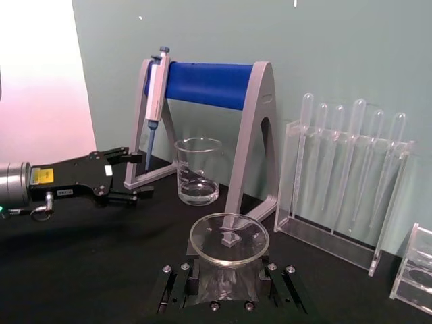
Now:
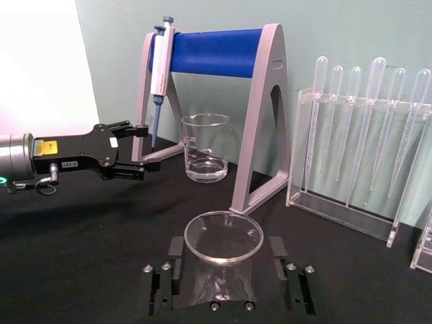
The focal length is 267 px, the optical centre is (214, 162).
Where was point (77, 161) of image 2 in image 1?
[72, 189]
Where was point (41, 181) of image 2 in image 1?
[36, 209]
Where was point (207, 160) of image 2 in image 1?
[199, 183]
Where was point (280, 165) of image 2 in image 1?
[269, 190]
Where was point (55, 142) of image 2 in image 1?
[51, 170]
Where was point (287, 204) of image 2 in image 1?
[275, 230]
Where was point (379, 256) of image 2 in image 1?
[361, 285]
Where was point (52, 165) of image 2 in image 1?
[48, 194]
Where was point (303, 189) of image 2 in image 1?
[291, 214]
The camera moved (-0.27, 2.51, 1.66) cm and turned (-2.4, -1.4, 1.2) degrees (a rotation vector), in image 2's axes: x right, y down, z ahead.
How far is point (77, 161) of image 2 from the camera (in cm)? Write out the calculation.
Match in image 1: (72, 189)
Lens distortion: small
Without the rotation = (72, 189) rotated by (2.4, 1.4, -1.2) degrees = (81, 180)
Disparity in y = 180 - 161 = 19 px
Pixels from centre = 180 - 162 = 18 px
Depth = (focal length * move down - pixels from centre * move ahead) / disparity = (267 * 2.51 - 18 * 1.66) / 19 = (670.17 - 29.88) / 19 = 640.29 / 19 = 33.7 cm
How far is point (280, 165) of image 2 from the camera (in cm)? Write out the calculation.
Match in image 1: (269, 190)
Lens distortion: small
Without the rotation = (269, 190) rotated by (2.4, 1.4, -1.2) degrees = (276, 178)
Disparity in y = 178 - 165 = 13 px
Pixels from centre = 178 - 162 = 16 px
Depth = (focal length * move down - pixels from centre * move ahead) / disparity = (267 * 2.51 - 16 * 1.66) / 13 = (670.17 - 26.56) / 13 = 643.61 / 13 = 49.5 cm
